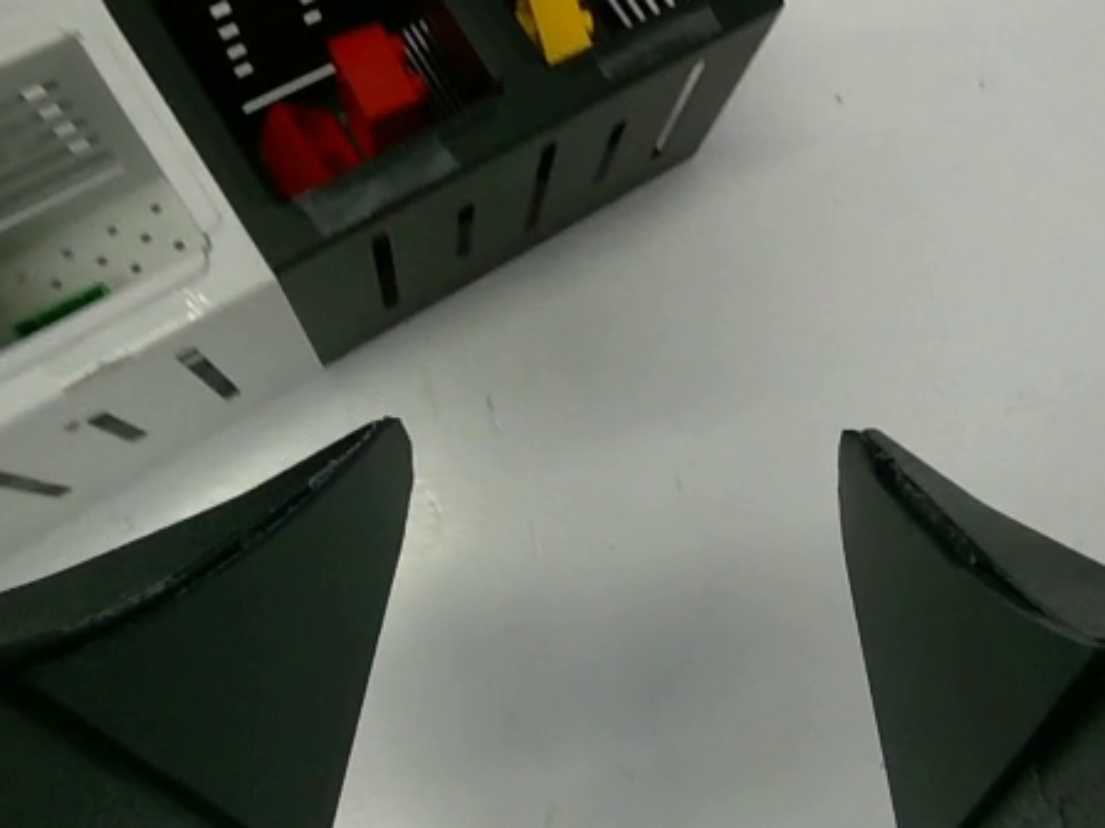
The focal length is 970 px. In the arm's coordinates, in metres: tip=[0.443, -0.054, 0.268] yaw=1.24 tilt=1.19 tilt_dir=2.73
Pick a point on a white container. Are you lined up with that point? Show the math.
White container: pixel (21, 221)
Going straight down, the gripper lands at: (517, 556)
Gap right in the image: about -0.185 m
Gap up in the image: about 0.107 m
Image right, in the arm's axes = (cos(yaw), sin(yaw)) = (cos(1.24), sin(1.24)) = (0.325, 0.946)
Image up, in the arm's axes = (-sin(yaw), cos(yaw)) = (-0.946, 0.325)
Move = gap right * image right + gap up * image up = -0.185 * (0.325, 0.946) + 0.107 * (-0.946, 0.325) = (-0.161, -0.140) m
Target = tip + move = (0.443, -0.054) + (-0.161, -0.140) = (0.282, -0.194) m
Distance to move = sqrt((-0.161)^2 + (-0.140)^2) = 0.213 m
Lined up (within 0.02 m)? 0.213 >= 0.02, so no
